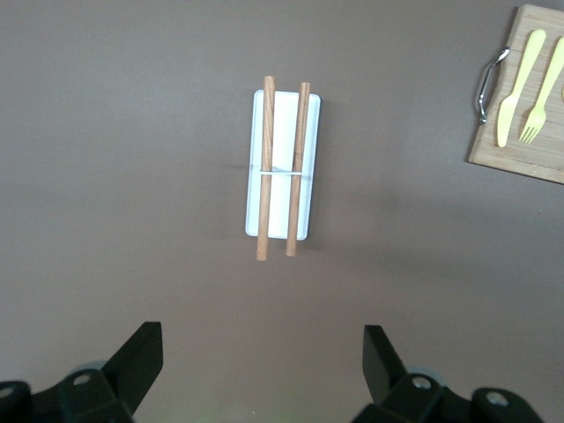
Now find how far the surface at 83,182 is from the surface at 55,318.
Options: 62 mm | 130 mm | 271 mm
271 mm
I want to know how far the surface at 512,110 is from the camera.
Options: 789 mm | 531 mm
531 mm
What's the camera's distance to the surface at 116,209?
Options: 2442 mm | 597 mm | 4940 mm | 1208 mm
597 mm
Range to the surface at 83,182?
Options: 1158 mm | 589 mm
589 mm
